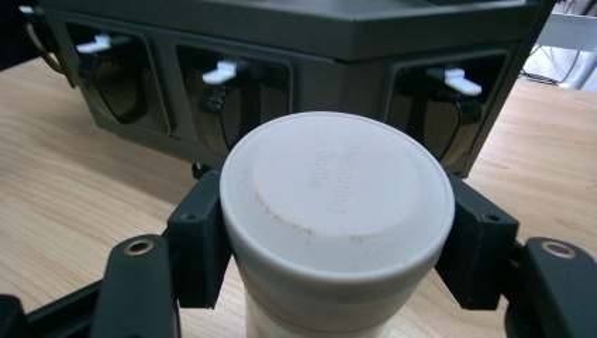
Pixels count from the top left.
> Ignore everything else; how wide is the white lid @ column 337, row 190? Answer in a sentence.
Width-wise, the white lid @ column 337, row 190 comes in at 0.06 metres.
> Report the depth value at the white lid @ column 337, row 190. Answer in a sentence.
Along the camera's viewing axis, the white lid @ column 337, row 190 is 0.07 metres out.
